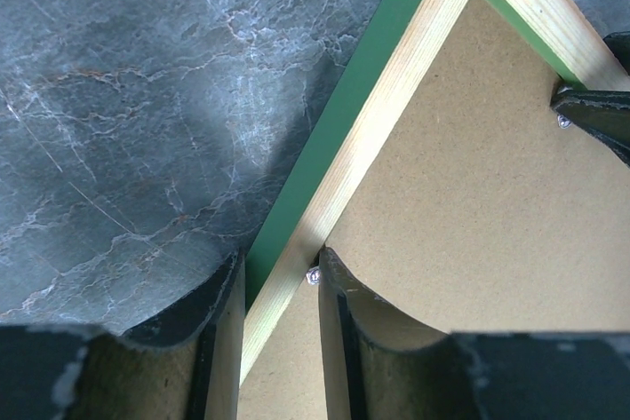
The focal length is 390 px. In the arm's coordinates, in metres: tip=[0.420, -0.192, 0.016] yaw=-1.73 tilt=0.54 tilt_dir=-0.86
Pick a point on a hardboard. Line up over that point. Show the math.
Hardboard: at (497, 228)
Where the gripper would land: (282, 255)
Offset right in the image ≈ 0.114 m
Offset up in the image ≈ -0.012 m, ignoring height (the point only appears above the landing spot because of the viewpoint)
Image right, in the arm's axes = (cos(yaw), sin(yaw)) = (cos(-1.73), sin(-1.73)) = (-0.159, -0.987)
Image up, in the arm's axes = (-sin(yaw), cos(yaw)) = (0.987, -0.159)
Move = offset right × image right + offset up × image up = 0.114 × (-0.159, -0.987) + (-0.012) × (0.987, -0.159) = (-0.030, -0.111) m
Goal = tip + move = (0.420, -0.192) + (-0.030, -0.111) = (0.390, -0.303) m
Length of the move = √((-0.030)² + (-0.111)²) = 0.115 m
Lined up to begin with (within 0.02 m)? 0.115 ≥ 0.02, so no
